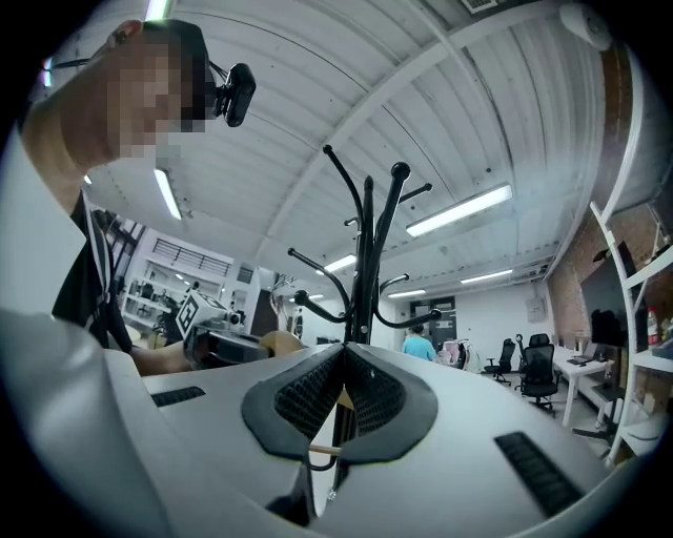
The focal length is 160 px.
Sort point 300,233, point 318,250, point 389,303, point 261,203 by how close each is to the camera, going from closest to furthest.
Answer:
point 261,203
point 300,233
point 318,250
point 389,303

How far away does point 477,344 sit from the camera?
365.9 centimetres

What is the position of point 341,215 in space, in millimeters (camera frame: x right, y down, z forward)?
(-16, -797, 2347)

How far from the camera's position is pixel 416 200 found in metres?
1.839

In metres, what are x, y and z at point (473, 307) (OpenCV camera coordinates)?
(4.152, 1.243, 4.098)

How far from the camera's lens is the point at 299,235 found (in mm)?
3005

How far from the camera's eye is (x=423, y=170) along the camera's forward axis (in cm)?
143.2

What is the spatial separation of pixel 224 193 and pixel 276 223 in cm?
99.2

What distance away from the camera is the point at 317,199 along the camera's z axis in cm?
205.5

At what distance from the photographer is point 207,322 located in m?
0.195

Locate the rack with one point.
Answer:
(367,264)

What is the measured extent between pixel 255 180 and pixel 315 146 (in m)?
0.992

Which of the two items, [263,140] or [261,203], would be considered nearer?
[263,140]

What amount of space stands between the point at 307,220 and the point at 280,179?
84.5 cm

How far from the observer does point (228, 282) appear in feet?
11.191

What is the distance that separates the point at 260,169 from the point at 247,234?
6.183 feet

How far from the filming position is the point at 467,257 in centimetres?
298.1

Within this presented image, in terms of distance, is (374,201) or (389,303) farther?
(389,303)
